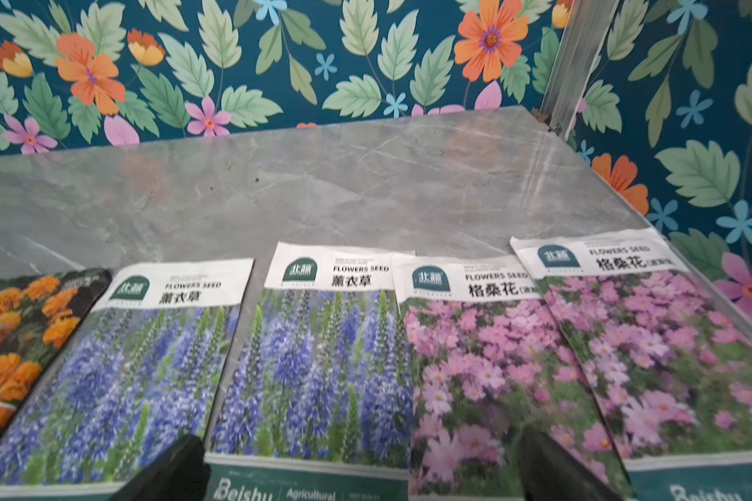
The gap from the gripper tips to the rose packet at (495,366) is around 12 cm.
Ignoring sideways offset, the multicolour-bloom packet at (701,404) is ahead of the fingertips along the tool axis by 6 cm.
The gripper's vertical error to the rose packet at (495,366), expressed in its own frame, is 4 cm down.
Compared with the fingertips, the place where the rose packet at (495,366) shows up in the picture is higher.
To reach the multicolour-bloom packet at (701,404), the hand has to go right.
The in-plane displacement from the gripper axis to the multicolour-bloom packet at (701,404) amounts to 17 cm right and 4 cm down.
